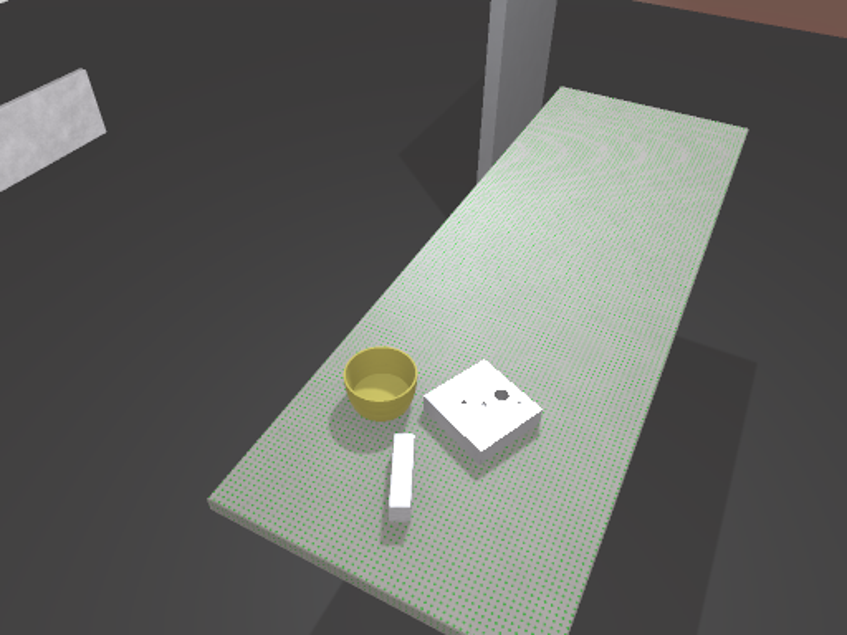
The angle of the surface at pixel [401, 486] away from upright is 90°.
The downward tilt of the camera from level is 43°.
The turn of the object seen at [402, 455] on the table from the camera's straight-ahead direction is 1°.
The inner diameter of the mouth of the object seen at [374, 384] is 10.8 cm.
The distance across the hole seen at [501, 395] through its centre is 2.4 cm.
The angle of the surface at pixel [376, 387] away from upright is 90°.
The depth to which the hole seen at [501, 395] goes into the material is 2.4 cm.
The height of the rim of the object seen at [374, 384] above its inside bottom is 5.3 cm.
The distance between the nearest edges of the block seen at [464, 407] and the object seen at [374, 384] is 1.5 cm.
